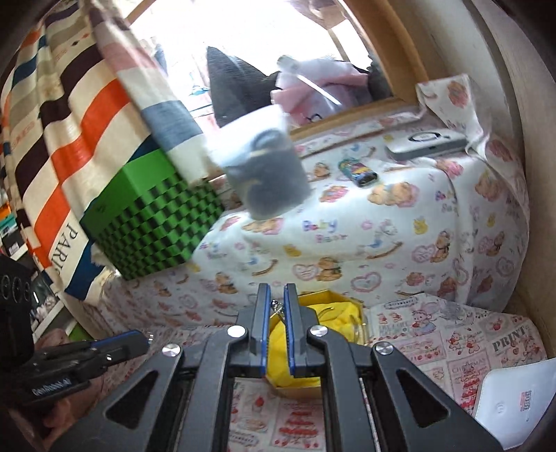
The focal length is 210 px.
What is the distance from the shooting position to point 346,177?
0.221 m

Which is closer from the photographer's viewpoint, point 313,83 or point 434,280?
point 434,280

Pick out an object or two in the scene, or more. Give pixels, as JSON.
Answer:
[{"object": "dangly earring", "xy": [277, 309]}]

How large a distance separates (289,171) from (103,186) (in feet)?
1.226

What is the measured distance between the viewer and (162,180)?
21.8cm

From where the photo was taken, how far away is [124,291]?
352 millimetres

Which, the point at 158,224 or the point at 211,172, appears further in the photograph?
the point at 211,172

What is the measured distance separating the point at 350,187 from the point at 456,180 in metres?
0.105

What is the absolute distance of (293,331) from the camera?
0.079 m

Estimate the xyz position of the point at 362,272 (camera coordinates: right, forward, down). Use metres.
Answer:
(0.093, 0.215, 0.040)

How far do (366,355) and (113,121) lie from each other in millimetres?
426

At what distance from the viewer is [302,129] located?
0.294 meters

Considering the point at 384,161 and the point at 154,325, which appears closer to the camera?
the point at 384,161

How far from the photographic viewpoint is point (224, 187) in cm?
31.4

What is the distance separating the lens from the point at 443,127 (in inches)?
7.12

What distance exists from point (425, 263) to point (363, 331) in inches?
3.93

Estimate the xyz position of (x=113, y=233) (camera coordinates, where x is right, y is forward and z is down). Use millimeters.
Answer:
(-219, 225, -1)

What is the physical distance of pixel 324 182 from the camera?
235 millimetres
